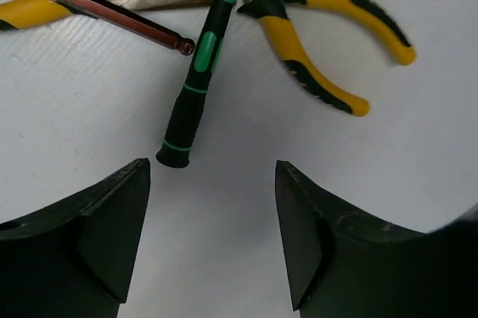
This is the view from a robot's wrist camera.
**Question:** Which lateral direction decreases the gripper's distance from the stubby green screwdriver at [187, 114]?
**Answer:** Left

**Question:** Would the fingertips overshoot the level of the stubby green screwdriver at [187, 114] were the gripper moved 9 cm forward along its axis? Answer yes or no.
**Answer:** Yes

